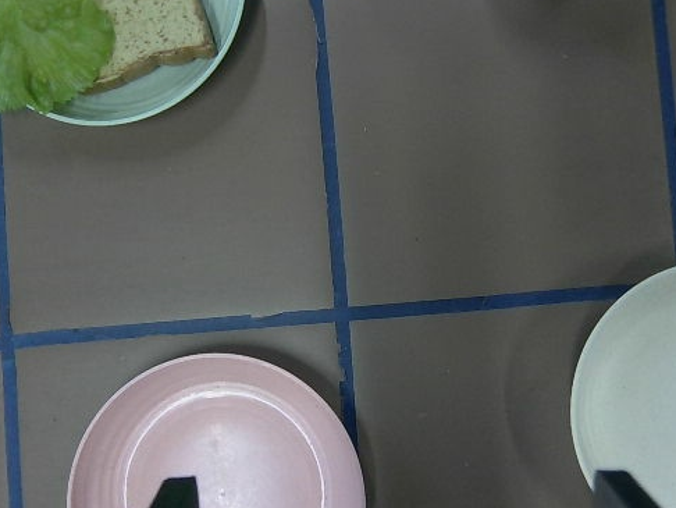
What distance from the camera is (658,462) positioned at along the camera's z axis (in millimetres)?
438

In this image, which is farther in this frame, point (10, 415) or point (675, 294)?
point (10, 415)

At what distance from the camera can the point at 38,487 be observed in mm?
465

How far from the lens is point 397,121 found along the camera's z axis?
467 millimetres

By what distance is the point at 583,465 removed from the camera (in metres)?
0.420

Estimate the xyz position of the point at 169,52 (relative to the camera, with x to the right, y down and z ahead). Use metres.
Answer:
(-0.118, -0.141, 0.452)

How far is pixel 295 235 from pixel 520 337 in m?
0.176

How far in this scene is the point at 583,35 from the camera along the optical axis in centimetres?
46.5

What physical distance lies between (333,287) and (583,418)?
0.193 meters

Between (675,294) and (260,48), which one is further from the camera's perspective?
(260,48)

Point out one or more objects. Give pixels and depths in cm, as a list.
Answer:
- pink plate [217, 471]: 46.0 cm

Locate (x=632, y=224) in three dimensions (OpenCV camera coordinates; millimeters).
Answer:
(209, -21, 457)

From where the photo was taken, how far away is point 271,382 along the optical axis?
0.448 meters

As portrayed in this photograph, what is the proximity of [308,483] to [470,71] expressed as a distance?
317 millimetres

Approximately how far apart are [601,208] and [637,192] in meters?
0.028

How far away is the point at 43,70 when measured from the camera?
0.444 m

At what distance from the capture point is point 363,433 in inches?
18.04
